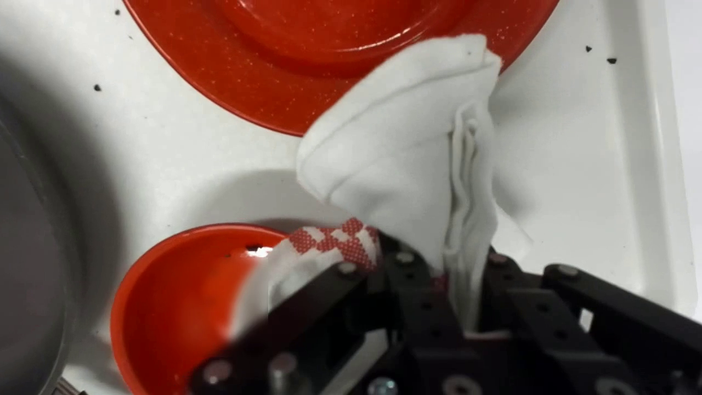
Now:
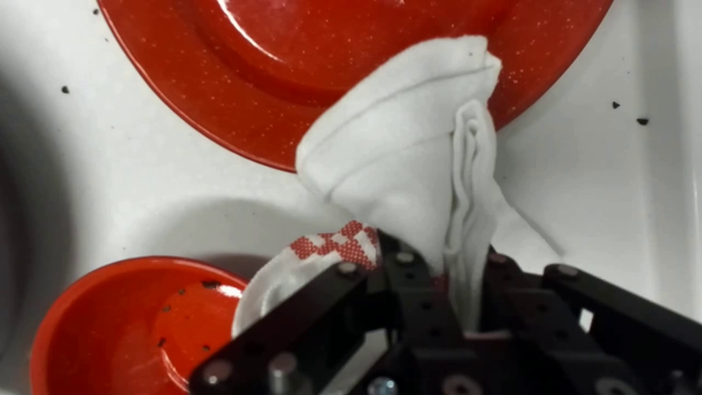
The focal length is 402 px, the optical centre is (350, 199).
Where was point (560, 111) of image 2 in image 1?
[542, 59]
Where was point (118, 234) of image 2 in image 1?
[162, 214]
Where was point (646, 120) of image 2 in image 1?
[614, 60]
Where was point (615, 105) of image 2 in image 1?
[588, 49]
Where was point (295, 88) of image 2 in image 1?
[310, 64]
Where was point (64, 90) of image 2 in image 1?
[97, 88]
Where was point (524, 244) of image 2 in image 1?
[520, 179]
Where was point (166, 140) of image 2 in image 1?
[197, 123]
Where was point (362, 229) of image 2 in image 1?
moved
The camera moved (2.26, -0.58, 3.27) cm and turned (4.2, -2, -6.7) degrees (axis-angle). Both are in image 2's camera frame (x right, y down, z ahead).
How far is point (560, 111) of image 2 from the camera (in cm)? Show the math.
Same point in image 1: (542, 59)
Lens distortion: small
With the camera's turn undone = (542, 59) rotated by (-4.2, 2, 6.7) degrees = (569, 113)
Disparity in x = 569 − 560 = 9 px, too small to triangulate
Depth by eye ≈ 21.1 cm
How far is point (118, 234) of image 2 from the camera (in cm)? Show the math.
Same point in image 1: (162, 214)
Lens distortion: small
With the camera's turn undone = (162, 214) rotated by (-4.2, 2, 6.7) degrees = (176, 222)
Disparity in x = 176 − 118 = 58 px
Pixels from centre = 176 − 350 = -174 px
Depth = (focal length × move right − pixels from centre × move ahead) ÷ disparity = (402 × 2.26 − (-174) × 3.27) ÷ 58 = (908.52 − (-568.98)) ÷ 58 = 1477.5 ÷ 58 = 25.5 cm
